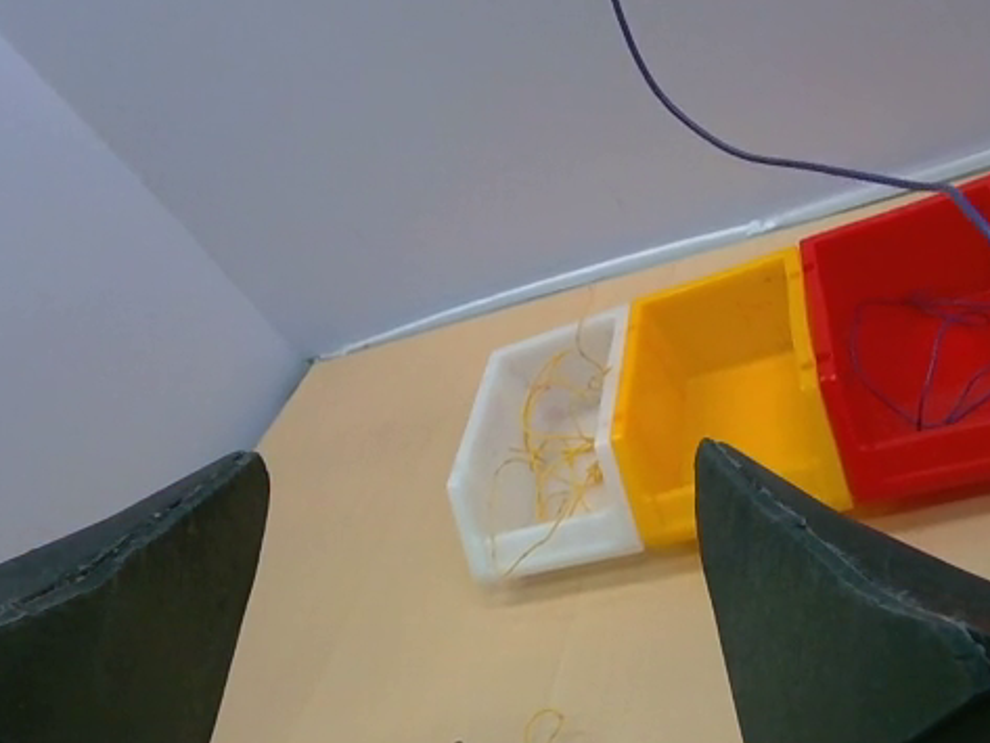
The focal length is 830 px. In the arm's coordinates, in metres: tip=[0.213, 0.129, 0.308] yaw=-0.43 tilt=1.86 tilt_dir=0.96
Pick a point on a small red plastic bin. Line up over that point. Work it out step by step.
Small red plastic bin: pixel (959, 377)
Going straight down, the gripper lands: below the image
Error right in the image ≈ 0.143 m
Error up in the image ≈ 0.288 m
Image right, in the arm's axes = (cos(yaw), sin(yaw)) = (cos(-0.43), sin(-0.43)) = (0.909, -0.417)
Image up, in the arm's axes = (-sin(yaw), cos(yaw)) = (0.417, 0.909)
Move = error right · image right + error up · image up = 0.143 · (0.909, -0.417) + 0.288 · (0.417, 0.909) = (0.250, 0.202) m
Target = tip + move = (0.213, 0.129) + (0.250, 0.202) = (0.463, 0.331) m
Distance to move = √(0.250² + 0.202²) = 0.321 m
Lined up before moving (within 0.02 m)? 0.321 ≥ 0.02, so no
